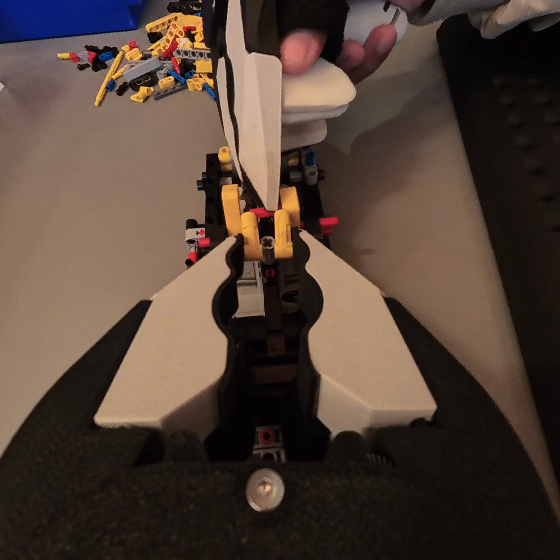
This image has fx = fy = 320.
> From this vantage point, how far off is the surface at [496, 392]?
about 17.0 cm
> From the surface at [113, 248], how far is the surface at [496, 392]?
about 24.8 cm
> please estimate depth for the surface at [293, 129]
about 17.8 cm
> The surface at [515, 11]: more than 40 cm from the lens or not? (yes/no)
no
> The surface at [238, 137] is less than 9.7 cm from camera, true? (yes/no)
no
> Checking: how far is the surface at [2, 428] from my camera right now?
about 17.8 cm
